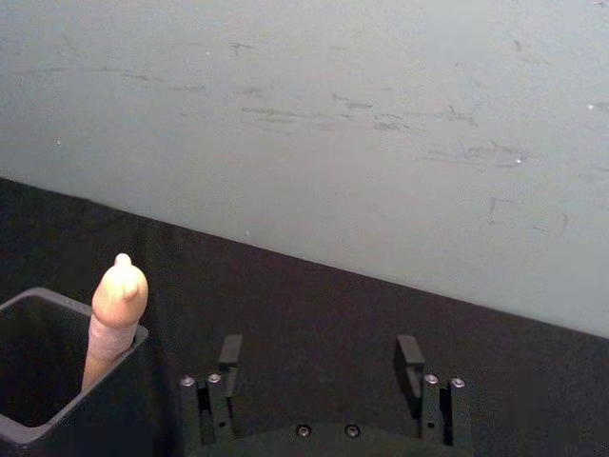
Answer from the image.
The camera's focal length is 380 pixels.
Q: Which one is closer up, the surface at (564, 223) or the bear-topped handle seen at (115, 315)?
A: bear-topped handle seen at (115, 315)
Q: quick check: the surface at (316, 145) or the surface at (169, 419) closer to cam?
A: surface at (169, 419)
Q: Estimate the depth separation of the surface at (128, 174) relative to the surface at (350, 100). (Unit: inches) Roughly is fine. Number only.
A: 5
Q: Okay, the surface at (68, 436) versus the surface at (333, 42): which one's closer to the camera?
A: surface at (68, 436)
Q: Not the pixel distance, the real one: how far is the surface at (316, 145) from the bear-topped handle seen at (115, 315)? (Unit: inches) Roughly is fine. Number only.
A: 12
